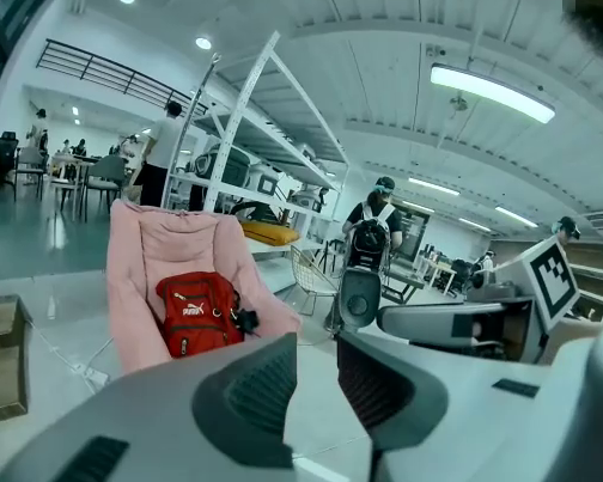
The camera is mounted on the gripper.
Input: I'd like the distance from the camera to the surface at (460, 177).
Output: 3.0 metres.
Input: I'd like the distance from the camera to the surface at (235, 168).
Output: 1.1 metres.
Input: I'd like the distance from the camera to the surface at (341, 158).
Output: 2.2 metres.
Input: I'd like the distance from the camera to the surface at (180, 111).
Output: 1.9 metres.
